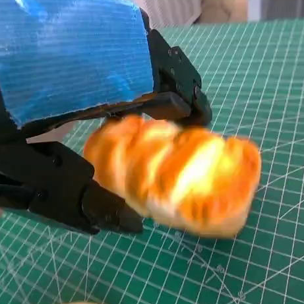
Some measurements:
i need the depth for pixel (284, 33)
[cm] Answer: Roughly 25.6 cm
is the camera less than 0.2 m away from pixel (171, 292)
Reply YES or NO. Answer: YES
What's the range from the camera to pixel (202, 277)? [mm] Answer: Roughly 133 mm
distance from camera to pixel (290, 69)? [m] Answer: Roughly 0.219 m
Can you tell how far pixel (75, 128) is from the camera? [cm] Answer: Roughly 25.3 cm
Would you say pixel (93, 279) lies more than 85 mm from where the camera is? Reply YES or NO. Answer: YES
